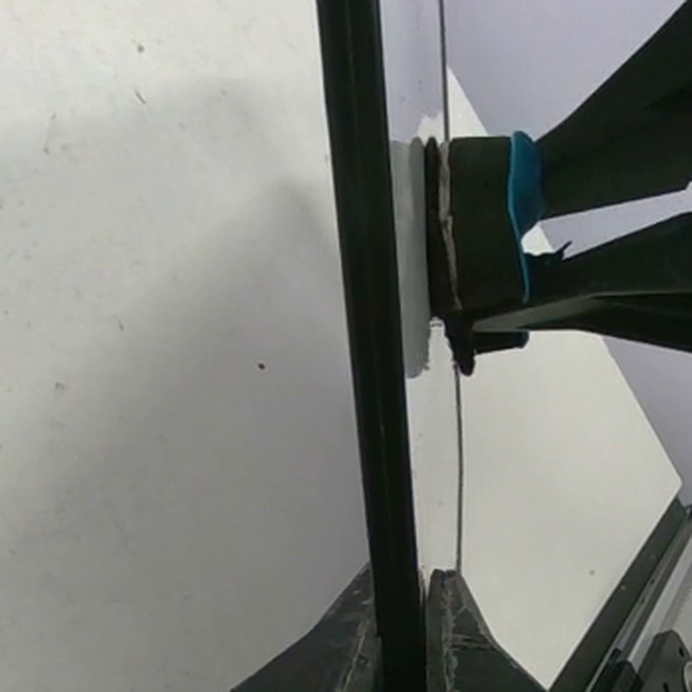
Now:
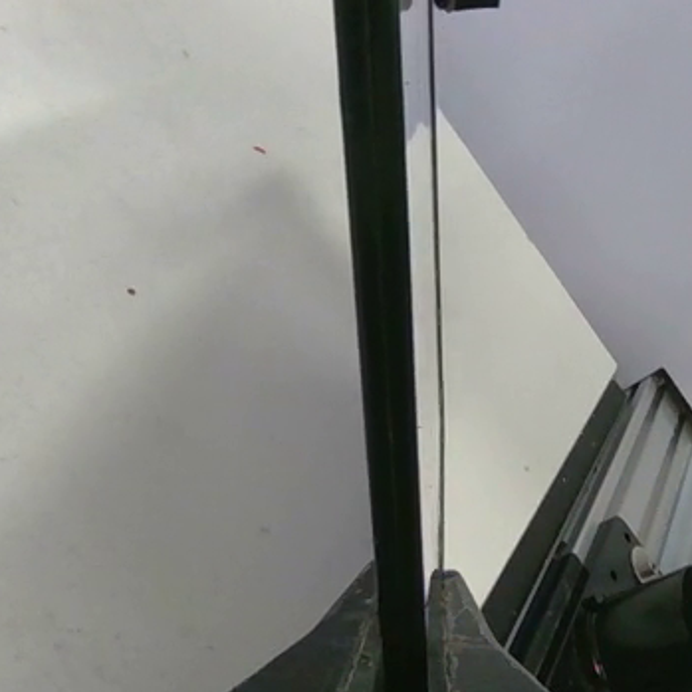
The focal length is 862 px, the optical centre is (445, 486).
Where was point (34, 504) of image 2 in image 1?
[162, 551]
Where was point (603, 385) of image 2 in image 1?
[667, 501]
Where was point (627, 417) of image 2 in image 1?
[687, 534]
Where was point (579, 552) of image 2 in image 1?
[634, 661]
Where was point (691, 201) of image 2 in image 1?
out of view
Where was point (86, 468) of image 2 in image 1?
[208, 524]
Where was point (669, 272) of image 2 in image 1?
out of view
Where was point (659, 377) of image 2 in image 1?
out of view
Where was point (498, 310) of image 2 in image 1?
[577, 419]
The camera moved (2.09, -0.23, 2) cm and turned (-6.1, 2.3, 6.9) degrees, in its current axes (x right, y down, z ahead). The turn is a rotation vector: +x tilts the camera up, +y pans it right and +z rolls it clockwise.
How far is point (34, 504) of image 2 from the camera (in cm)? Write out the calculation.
Same point in image 1: (162, 551)
Lens distortion: small
Corrected for the turn = (162, 551) rotated by (6.1, -2.3, -6.9) degrees = (129, 496)
Parallax in x = 129 - 34 = 95 px
Pixels from centre = 129 - 445 = -316 px
Depth = (focal length × move right - pixels from centre × move ahead) / parallax = (862 × 2.09 - (-316) × 2) / 95 = (1801.58 - (-632)) / 95 = 2433.58 / 95 = 25.6 cm
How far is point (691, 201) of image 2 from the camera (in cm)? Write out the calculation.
Same point in image 1: out of view, so can't triangulate
Depth ≈ 60.2 cm
